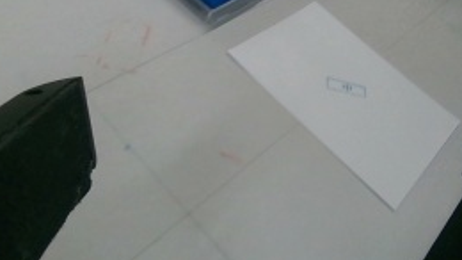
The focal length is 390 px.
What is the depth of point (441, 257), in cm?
22.5
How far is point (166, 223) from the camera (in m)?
0.193
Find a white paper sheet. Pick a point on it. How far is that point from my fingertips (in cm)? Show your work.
Where the fingertips would meet: pixel (271, 111), depth: about 10.8 cm
White paper sheet: pixel (368, 113), depth: about 27.0 cm
Forward = object depth - fingertip depth = 27.0 - 10.8 = 16.2 cm
Right of the fingertips: about 7.5 cm
Down from the fingertips: about -0.6 cm
Straight-line distance = sqrt(forward^2 + right^2 + down^2) = sqrt(16.2^2 + 7.5^2 + (-0.6)^2) = 17.9 cm
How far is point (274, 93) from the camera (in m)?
0.256
